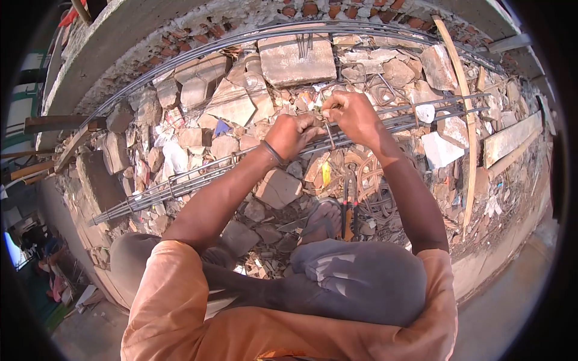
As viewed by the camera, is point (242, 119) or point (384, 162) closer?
point (384, 162)

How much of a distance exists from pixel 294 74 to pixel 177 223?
41.5cm

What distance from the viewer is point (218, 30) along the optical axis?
0.39m

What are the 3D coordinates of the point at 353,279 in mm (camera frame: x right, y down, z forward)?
(80, 116, 174)

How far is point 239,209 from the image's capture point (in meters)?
0.57

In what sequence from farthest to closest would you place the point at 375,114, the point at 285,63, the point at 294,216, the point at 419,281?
the point at 294,216 → the point at 285,63 → the point at 375,114 → the point at 419,281

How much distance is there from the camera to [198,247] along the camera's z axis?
258 millimetres

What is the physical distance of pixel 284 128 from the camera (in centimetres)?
30.4

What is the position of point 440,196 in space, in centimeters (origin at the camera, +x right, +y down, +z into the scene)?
(56.6, 6.8, 47.6)

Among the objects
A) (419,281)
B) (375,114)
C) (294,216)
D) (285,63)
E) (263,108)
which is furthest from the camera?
(294,216)

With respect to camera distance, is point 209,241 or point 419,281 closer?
point 419,281

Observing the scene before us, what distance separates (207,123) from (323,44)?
0.41 metres

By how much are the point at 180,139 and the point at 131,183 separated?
40.0 centimetres

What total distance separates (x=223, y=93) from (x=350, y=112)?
0.38 meters

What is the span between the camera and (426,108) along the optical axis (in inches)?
11.35

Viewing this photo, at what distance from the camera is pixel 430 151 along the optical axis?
0.42 metres

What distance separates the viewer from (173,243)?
0.23 m

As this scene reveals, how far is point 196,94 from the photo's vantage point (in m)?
0.46

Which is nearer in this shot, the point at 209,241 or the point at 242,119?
the point at 209,241

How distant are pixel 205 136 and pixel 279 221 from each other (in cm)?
35.4

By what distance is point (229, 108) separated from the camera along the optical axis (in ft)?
1.62

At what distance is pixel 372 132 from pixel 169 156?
0.63 metres

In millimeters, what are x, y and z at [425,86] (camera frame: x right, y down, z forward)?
(443, -281, 389)
